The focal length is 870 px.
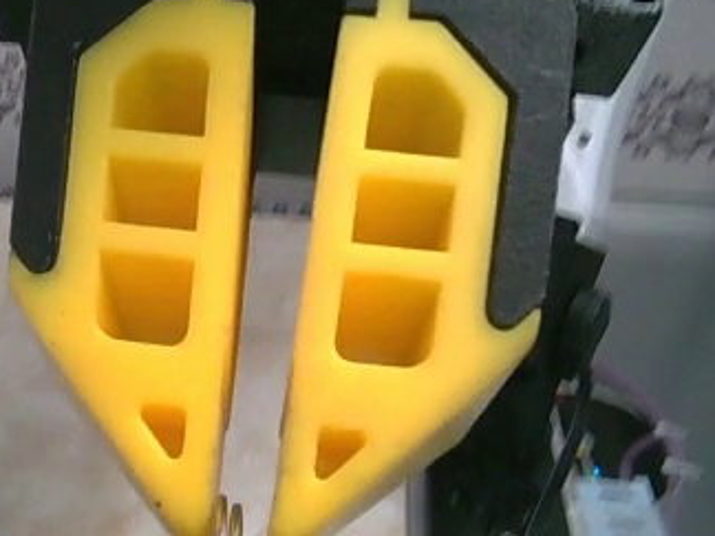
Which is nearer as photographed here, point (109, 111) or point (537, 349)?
point (109, 111)

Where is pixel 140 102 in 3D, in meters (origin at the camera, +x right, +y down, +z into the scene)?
(-0.026, -0.020, 0.104)

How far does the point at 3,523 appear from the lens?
42.9cm

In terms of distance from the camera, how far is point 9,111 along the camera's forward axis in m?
0.750

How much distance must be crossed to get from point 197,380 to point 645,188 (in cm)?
72.3

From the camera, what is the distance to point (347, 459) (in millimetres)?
98

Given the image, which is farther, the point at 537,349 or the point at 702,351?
the point at 702,351

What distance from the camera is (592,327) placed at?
1.407ft

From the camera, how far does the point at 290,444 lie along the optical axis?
95 mm

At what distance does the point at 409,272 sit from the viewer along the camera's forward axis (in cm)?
9.8

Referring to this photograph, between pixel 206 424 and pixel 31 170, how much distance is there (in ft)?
0.117

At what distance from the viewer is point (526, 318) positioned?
3.94 inches

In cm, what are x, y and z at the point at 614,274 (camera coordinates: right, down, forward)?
(18.5, 0.6, 67.6)

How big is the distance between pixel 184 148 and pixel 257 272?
0.551 meters

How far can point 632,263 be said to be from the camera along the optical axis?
2.261ft

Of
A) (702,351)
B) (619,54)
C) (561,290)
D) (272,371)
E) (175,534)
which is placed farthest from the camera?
(702,351)

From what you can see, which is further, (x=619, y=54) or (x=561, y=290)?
(x=561, y=290)

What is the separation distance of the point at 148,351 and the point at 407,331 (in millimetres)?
31

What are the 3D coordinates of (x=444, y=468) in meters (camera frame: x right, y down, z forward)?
(0.045, 0.108, 0.476)

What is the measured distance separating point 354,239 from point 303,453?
0.087 feet

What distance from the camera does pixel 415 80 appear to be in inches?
4.09

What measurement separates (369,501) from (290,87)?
0.072 meters

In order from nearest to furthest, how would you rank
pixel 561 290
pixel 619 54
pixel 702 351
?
pixel 619 54 < pixel 561 290 < pixel 702 351
